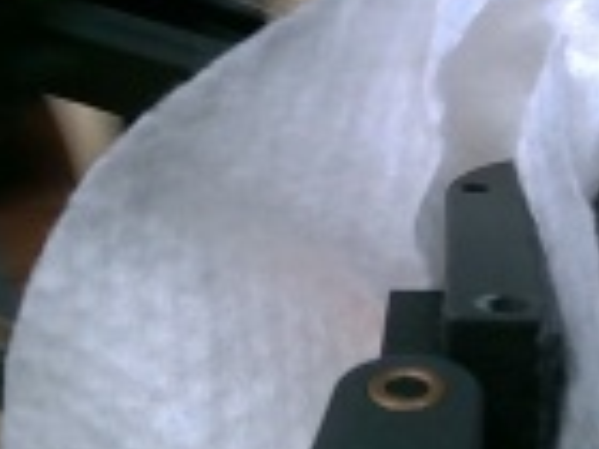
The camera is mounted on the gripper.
(1) Find the distance between the point at (160, 301) and the camera. Tell me briefly.
Solution: Looks like 0.126 m.
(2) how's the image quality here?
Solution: pretty blurry and low-res
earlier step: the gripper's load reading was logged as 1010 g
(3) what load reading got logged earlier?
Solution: 1010 g
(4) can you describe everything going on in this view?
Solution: a big piece of soft white fabric-like material fills most of the view, with folds toward the right. black gripper parts with round holes poke in at the lower right, one hole ringed in a brassy colour. the background at the upper left is dark and blurry, with some brown and tan patches.
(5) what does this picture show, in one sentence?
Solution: a close-up of a soft white sheet of material draped around black gripper parts.
(6) Depth reading at the bunched white wipe at (404, 190)? Tell me briefly.
Solution: 0.127 m, roughly.
(7) how far is the bunched white wipe at (404, 190) from the point at (70, 40) in real life
Tell me briefly.
Solution: Around 0.088 m.
